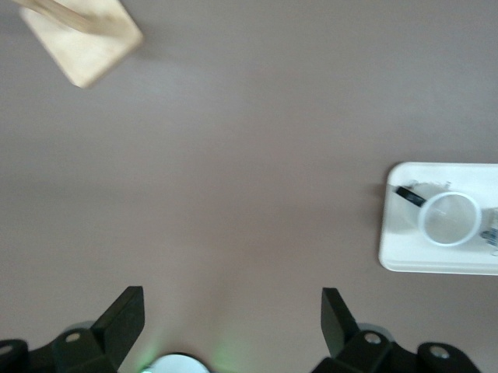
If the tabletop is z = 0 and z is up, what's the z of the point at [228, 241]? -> 0.0 cm
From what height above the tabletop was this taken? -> 57.8 cm
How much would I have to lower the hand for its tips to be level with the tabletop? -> 43.3 cm
